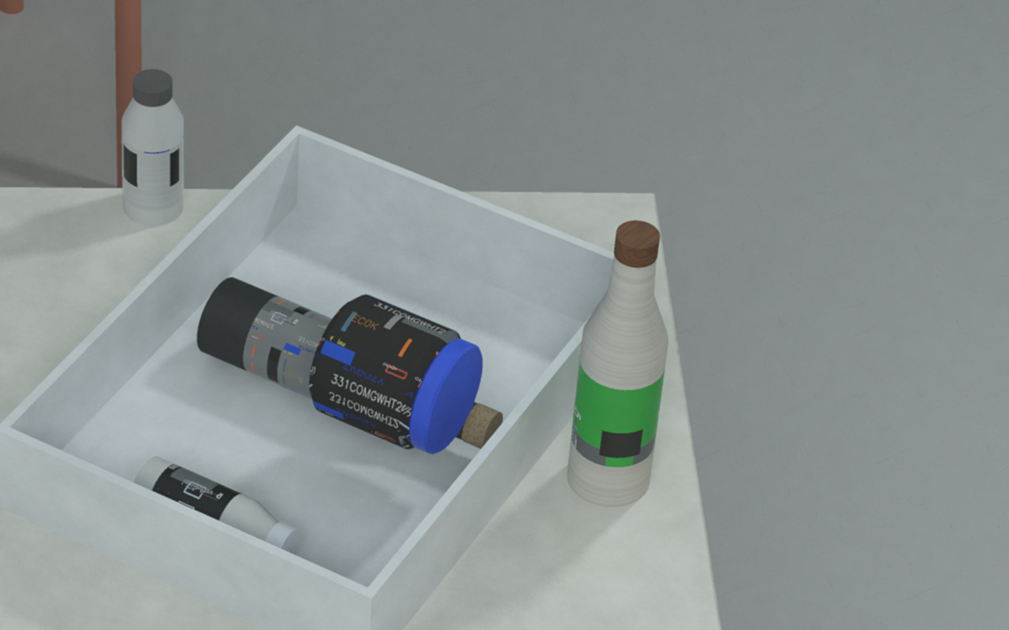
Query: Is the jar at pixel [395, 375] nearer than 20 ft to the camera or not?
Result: Yes
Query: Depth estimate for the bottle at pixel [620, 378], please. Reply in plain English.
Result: Roughly 7.6 ft from the viewpoint.
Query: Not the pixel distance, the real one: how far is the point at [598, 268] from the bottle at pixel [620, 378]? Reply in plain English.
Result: Best guess: 0.7 ft.
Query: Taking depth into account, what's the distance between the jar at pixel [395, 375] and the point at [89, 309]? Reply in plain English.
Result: approx 1.1 ft
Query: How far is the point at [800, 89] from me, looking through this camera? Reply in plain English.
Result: I'd estimate 13.0 ft.
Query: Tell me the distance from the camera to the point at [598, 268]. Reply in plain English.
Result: Approximately 8.2 ft.
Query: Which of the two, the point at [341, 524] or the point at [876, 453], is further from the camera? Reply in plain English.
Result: That's the point at [876, 453].
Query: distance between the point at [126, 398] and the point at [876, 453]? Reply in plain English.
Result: About 4.1 ft, straight-line.
